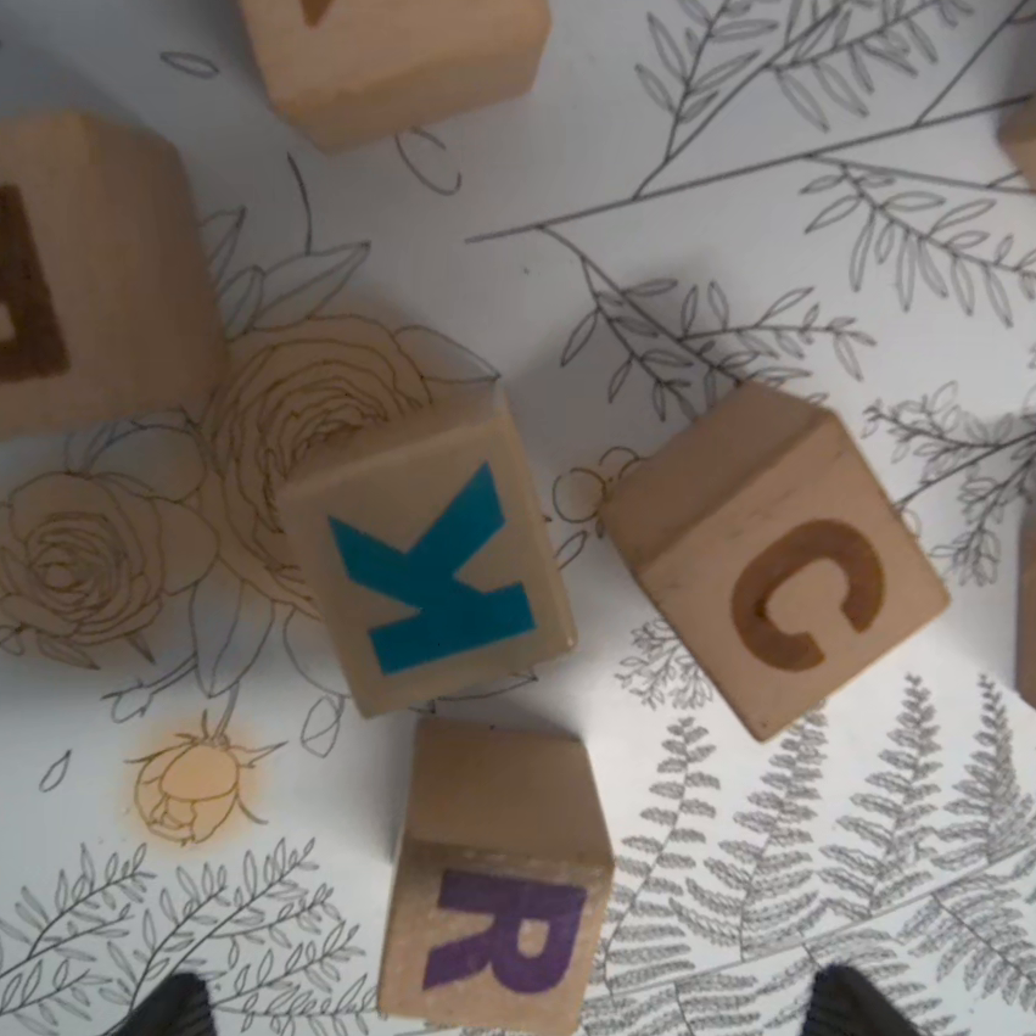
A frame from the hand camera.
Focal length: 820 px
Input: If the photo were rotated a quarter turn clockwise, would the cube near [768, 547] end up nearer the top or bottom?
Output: bottom
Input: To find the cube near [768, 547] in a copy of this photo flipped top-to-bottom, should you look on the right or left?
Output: right
